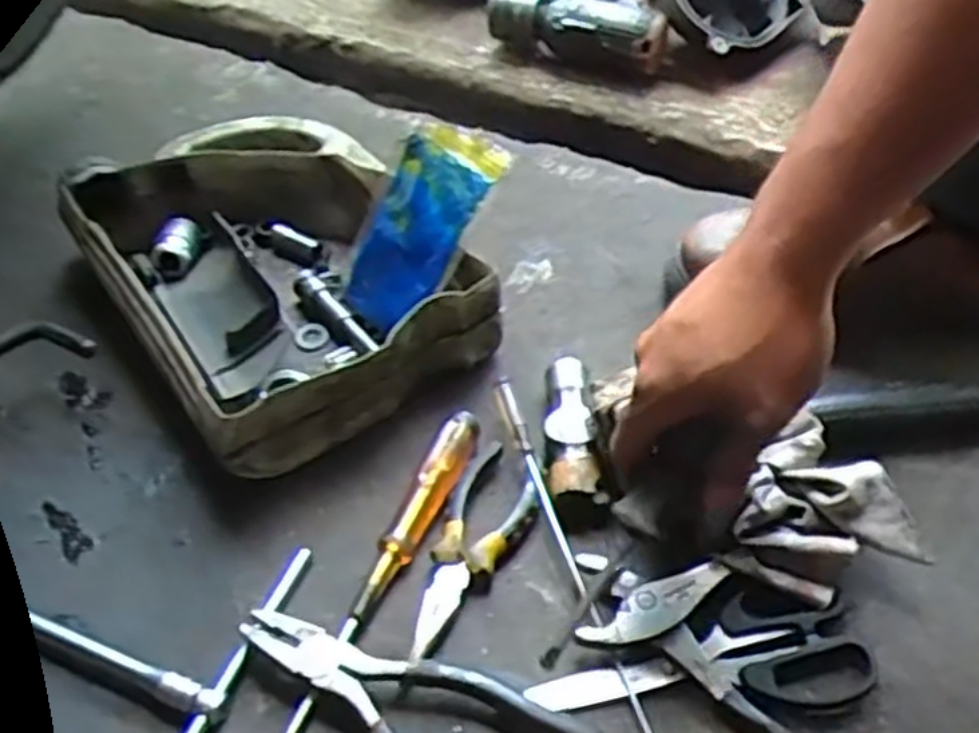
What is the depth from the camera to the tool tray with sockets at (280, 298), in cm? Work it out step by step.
Edges: (190, 132), (375, 424)
Actual span across the view: about 24.8 cm
Span in the image = sqrt((375 - 190)^2 + (424 - 132)^2) = 346 px
Focal length: about 940 px
Depth = focal length * actual span / span in the image = 940 * 24.8 / 346 = 67.4 cm
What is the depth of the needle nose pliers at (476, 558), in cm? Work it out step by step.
Edges: (529, 480), (410, 661)
Actual span across the view: about 12.6 cm
Span in the image = sqrt((529 - 410)^2 + (661 - 480)^2) = 217 px
Depth = focal length * actual span / span in the image = 940 * 12.6 / 217 = 54.6 cm
